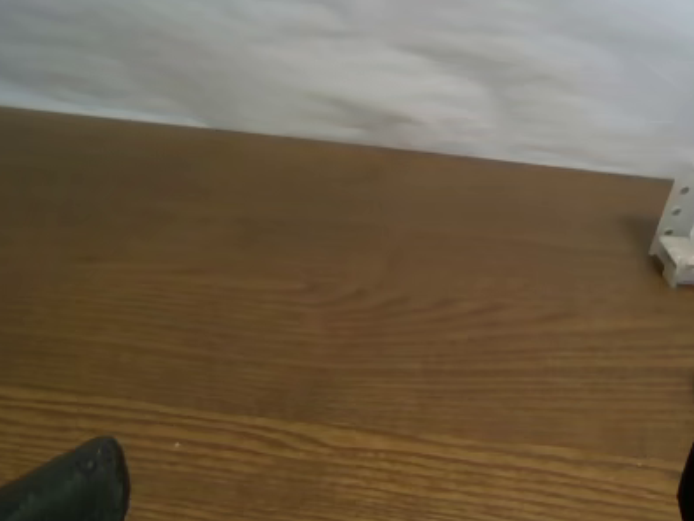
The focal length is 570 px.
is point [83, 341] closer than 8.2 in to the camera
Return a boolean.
false

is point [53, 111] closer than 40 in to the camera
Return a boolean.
true

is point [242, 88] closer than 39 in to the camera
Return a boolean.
true

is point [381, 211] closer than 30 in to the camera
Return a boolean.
true

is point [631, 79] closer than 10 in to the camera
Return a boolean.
false

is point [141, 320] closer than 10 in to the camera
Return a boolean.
false

